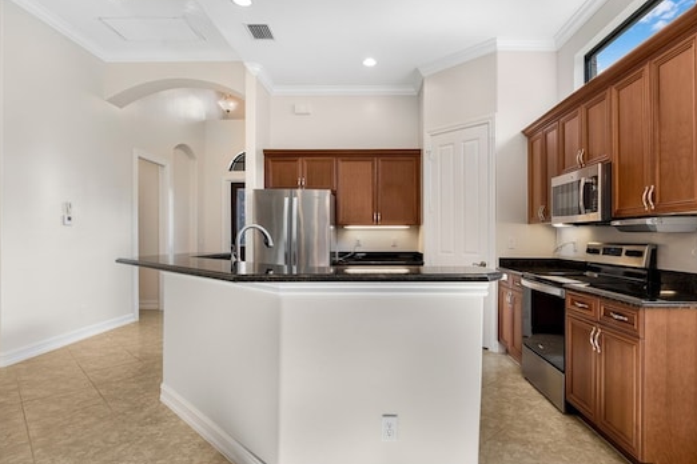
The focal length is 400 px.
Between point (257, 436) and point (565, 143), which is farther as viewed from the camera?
point (565, 143)

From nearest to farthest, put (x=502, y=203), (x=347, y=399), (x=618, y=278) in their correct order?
(x=347, y=399)
(x=618, y=278)
(x=502, y=203)

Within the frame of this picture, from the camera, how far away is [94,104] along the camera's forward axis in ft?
16.1

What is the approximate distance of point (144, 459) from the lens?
2.25 metres

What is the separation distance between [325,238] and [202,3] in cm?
255

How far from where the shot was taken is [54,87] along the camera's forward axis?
4.38 metres

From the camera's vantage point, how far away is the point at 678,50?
200 centimetres

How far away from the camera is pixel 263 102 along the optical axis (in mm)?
5167

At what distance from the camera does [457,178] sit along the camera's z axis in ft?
14.4

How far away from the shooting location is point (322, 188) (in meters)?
5.15

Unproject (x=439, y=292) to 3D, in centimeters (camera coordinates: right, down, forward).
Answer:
(42, 27, 180)

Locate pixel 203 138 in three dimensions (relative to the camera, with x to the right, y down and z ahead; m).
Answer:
(-2.46, -1.61, 7.07)

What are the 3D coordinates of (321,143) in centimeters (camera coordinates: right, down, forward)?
(-36, -119, 547)

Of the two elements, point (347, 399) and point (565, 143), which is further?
point (565, 143)

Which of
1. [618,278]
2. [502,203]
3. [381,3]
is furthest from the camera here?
[502,203]

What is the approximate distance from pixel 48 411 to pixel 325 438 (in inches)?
87.9

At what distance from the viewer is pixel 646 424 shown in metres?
1.88

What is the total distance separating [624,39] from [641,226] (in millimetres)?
1651

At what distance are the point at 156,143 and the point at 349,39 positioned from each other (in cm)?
346

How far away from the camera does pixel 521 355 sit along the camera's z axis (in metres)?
3.39

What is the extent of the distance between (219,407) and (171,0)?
3589 mm

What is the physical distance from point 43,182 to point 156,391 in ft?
8.51

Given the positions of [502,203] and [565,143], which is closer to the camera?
[565,143]
